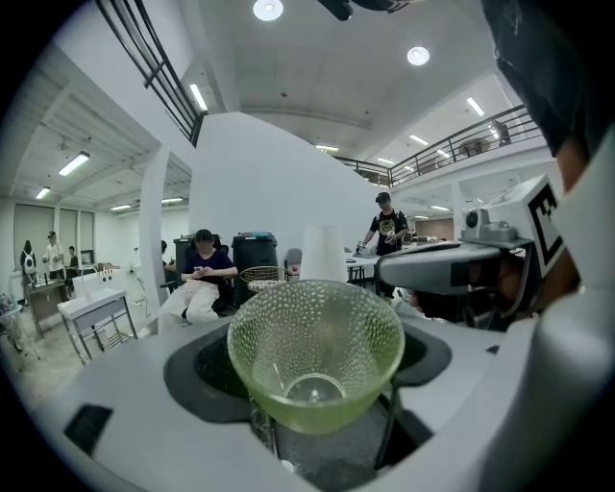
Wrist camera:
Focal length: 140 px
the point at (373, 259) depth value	1.52 m
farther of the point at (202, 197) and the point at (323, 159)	The point at (323, 159)
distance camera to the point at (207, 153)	2.17 m
